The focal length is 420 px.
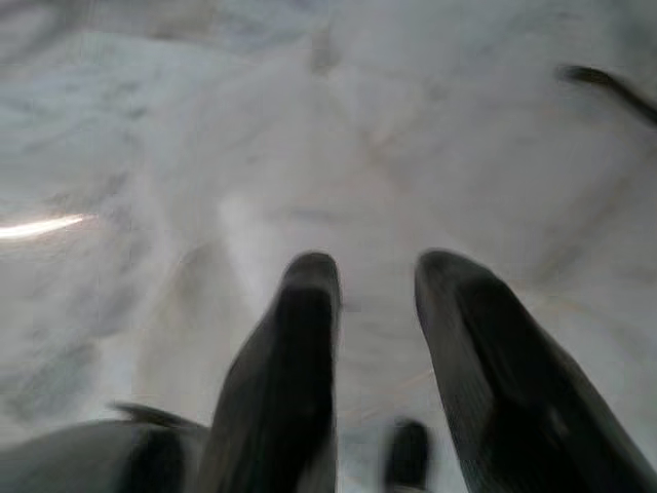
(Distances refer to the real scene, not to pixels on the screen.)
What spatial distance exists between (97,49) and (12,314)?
25.51 inches

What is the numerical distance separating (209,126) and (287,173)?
21.0 centimetres

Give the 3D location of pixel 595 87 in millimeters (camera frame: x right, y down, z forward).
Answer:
(509, -298, 792)

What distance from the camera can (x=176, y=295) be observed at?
79.8 cm

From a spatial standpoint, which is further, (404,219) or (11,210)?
(11,210)

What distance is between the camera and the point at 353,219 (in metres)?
0.797

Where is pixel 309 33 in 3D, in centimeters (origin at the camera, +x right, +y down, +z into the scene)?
(-4.5, -45.7, 90.1)

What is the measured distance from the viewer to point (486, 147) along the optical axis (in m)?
0.795

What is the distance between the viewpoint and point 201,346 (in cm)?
75.7

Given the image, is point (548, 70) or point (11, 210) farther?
point (11, 210)

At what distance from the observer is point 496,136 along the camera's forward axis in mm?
796

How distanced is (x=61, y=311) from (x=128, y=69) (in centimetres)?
56.9

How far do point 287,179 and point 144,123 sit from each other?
368 millimetres

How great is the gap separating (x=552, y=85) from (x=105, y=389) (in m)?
1.030

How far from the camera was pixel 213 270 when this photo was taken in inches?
31.52

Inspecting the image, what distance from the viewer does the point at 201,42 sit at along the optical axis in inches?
37.39

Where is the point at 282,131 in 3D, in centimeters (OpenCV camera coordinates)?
(-9.7, -22.9, 85.5)

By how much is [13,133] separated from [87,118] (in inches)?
8.13

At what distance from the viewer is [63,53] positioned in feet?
3.397

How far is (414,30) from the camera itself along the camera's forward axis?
857 millimetres
